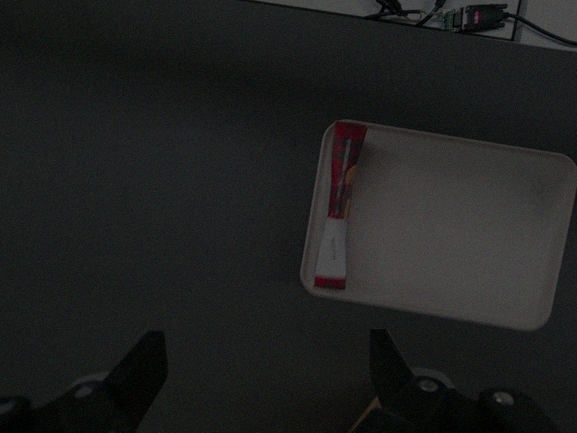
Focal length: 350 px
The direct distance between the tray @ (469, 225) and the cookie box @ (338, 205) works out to 0.23 m.
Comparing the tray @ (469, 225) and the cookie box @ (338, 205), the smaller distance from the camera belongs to the cookie box.
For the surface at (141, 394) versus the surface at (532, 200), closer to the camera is the surface at (141, 394).
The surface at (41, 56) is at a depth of 0.54 m.
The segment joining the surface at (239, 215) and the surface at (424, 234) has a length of 0.28 m.
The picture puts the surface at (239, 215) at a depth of 0.54 m.
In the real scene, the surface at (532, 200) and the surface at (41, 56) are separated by 0.78 m, point to point.
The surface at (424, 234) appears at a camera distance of 0.52 m.
